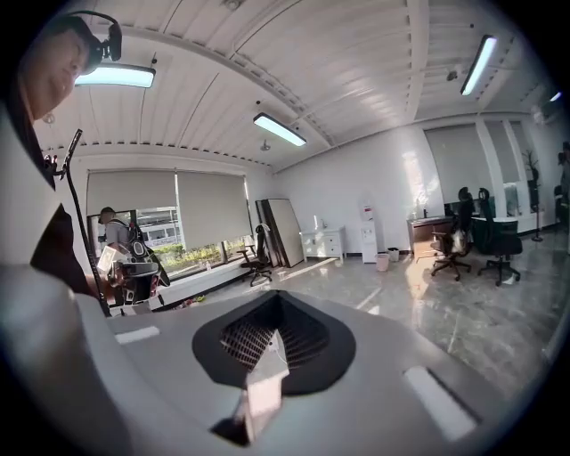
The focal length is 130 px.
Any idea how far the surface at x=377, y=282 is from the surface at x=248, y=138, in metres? 3.544 m.
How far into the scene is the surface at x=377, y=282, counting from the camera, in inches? 69.0 in.
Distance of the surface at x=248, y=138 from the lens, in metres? 2.457 m.
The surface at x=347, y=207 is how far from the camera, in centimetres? 310.5 cm.
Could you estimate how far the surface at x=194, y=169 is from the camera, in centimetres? 250.4 cm.
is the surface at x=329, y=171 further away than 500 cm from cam Nope.
